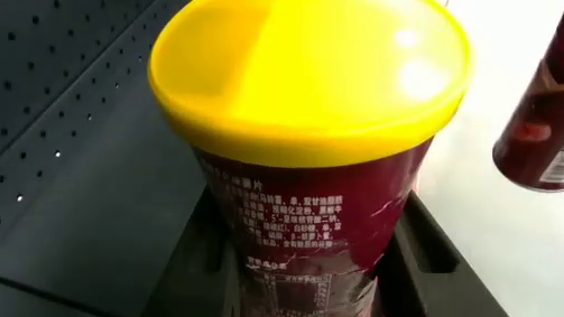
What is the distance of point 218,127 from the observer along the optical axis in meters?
0.056

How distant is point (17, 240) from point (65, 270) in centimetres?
5.5

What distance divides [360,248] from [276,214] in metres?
0.023

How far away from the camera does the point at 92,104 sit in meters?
0.374

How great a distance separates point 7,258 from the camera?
0.276 meters

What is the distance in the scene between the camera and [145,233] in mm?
285

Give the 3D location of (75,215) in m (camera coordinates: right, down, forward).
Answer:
(-0.170, 0.047, 0.299)

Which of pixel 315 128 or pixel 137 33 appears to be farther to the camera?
pixel 137 33

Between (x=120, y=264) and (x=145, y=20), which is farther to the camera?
(x=145, y=20)

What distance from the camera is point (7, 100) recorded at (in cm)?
28.5

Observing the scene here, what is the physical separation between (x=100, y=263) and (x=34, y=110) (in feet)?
0.478

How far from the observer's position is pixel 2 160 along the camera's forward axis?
0.931 ft

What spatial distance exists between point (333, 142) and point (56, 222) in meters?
0.313

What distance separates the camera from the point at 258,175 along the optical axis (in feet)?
0.205

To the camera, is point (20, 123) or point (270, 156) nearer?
point (270, 156)

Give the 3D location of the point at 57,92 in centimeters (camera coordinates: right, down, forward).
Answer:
(-20.3, -5.9, 33.3)

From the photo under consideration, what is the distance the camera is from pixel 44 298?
25.5cm
